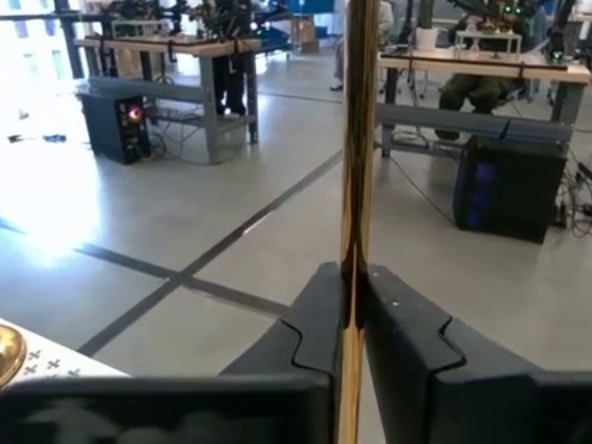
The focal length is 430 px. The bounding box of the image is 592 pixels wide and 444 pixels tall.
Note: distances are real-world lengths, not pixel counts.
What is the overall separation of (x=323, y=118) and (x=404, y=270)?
2664 mm

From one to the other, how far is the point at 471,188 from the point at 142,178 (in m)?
2.183

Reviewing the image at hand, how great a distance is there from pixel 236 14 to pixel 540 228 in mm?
2554

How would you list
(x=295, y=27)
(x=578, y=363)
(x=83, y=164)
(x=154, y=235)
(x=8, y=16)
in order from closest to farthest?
(x=578, y=363), (x=154, y=235), (x=83, y=164), (x=8, y=16), (x=295, y=27)

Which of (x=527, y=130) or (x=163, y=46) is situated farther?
(x=163, y=46)

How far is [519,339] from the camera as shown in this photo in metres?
1.580

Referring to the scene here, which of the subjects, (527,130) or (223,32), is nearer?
(527,130)

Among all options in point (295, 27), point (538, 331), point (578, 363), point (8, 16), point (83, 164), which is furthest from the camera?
point (295, 27)

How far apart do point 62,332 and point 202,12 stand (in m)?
2.587

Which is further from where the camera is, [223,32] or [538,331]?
[223,32]

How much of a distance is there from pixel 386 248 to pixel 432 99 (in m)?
1.421

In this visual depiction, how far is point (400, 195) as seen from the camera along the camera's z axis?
2.727 m

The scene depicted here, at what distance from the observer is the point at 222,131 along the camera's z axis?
11.100ft

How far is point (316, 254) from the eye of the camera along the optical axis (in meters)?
2.145

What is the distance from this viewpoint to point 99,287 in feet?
6.443

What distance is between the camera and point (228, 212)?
2564mm

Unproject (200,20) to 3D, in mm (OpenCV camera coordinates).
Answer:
(-738, -1567, 3370)

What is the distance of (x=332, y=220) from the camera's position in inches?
95.97

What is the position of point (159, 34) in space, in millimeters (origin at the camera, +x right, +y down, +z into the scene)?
(-1091, -1508, 3489)

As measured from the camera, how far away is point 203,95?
322.4 centimetres

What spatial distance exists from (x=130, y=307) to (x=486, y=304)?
1.476 m

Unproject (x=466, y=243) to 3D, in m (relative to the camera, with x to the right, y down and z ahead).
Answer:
(0.875, 0.109, 2.181)

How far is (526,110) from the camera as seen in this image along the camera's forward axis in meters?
2.981
